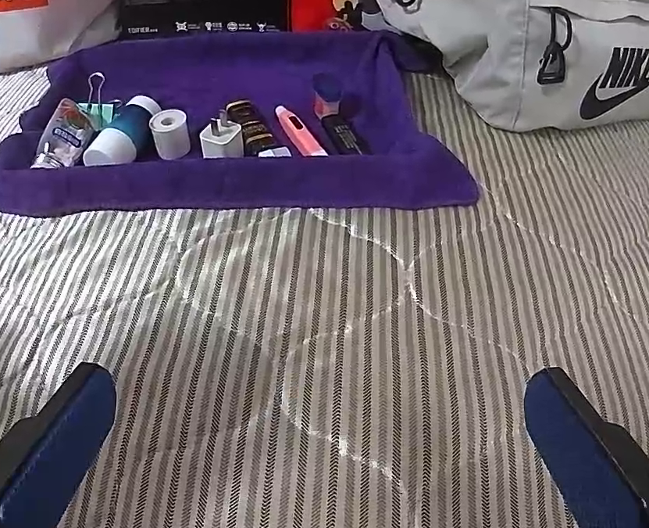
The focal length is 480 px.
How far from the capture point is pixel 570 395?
0.093 m

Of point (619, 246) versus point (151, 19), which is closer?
point (619, 246)

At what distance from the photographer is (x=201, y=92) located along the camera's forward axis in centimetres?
42.9

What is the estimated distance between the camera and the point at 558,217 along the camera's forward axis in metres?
0.345

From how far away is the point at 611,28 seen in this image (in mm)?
345

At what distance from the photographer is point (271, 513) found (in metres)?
0.215

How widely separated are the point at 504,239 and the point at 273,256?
0.164m

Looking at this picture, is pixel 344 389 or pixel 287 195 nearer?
pixel 344 389

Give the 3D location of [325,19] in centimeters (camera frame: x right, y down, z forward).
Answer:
(0.1, -26.0, 46.8)

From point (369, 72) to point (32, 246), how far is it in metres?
0.338

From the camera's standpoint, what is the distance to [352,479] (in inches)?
8.95

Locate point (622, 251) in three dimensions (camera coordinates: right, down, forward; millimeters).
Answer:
(233, -6, 326)

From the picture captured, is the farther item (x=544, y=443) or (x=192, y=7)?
(x=192, y=7)

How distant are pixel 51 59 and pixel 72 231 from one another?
320 mm

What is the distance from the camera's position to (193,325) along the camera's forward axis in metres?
0.283

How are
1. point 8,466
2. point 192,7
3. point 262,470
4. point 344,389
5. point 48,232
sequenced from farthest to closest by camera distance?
point 192,7 → point 48,232 → point 344,389 → point 262,470 → point 8,466

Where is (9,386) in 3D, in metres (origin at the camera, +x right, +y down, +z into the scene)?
(-0.193, 0.079, 0.244)

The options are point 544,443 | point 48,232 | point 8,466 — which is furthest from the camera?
point 48,232

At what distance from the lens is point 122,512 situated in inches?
8.20

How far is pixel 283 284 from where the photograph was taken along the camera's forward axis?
30.3cm

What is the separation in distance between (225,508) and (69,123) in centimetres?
31.8

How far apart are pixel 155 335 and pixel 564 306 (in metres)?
0.263

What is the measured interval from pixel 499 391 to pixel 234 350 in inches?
6.06
